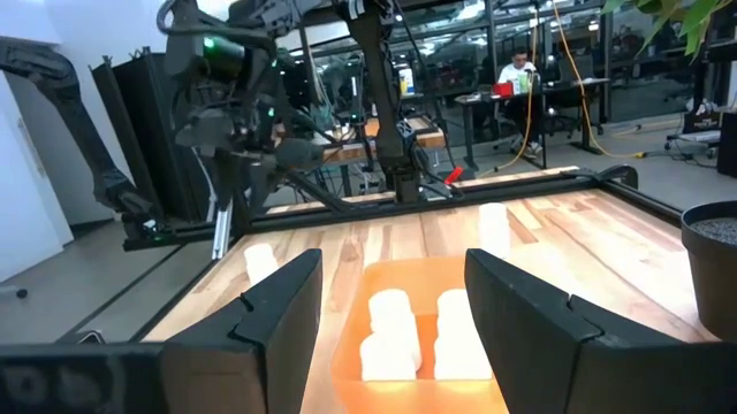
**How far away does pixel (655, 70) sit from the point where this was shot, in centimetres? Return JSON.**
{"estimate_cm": 389}

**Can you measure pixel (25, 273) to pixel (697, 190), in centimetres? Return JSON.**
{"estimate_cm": 552}

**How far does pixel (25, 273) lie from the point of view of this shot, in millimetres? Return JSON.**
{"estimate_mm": 3363}

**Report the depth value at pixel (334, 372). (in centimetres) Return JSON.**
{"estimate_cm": 27}

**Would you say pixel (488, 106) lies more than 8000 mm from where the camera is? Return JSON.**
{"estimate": false}

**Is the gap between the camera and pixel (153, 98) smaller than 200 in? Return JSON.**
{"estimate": true}

